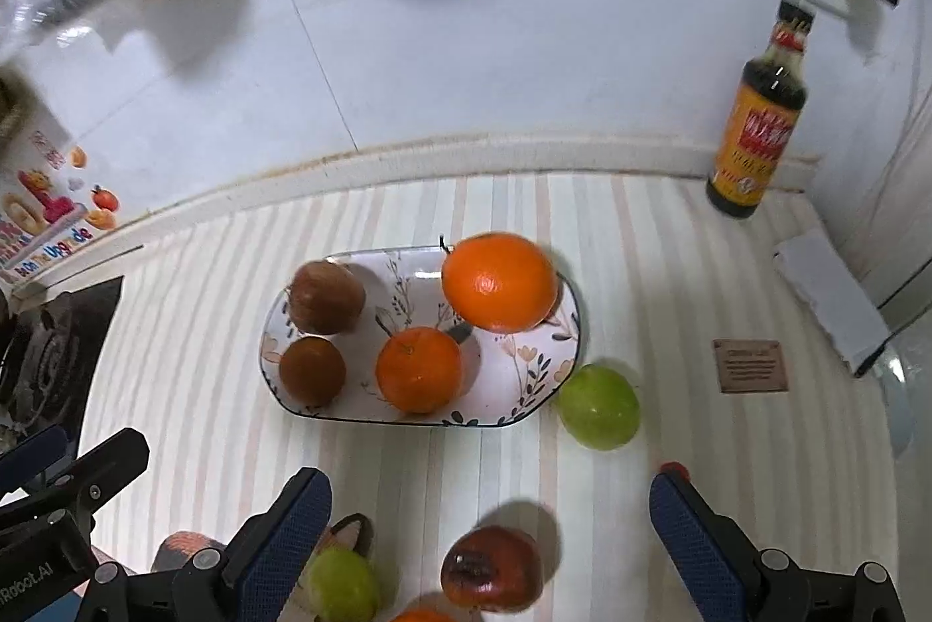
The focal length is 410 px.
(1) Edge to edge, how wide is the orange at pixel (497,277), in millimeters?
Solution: approximately 84 millimeters
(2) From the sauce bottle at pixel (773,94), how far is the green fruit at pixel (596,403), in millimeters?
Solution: approximately 303 millimeters
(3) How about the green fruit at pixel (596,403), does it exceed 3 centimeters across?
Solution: yes
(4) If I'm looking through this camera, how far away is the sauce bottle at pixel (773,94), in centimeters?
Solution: approximately 22.6 centimeters
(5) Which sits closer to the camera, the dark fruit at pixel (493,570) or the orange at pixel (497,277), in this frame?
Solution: the dark fruit
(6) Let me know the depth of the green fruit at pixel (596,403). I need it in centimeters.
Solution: approximately 26.2 centimeters
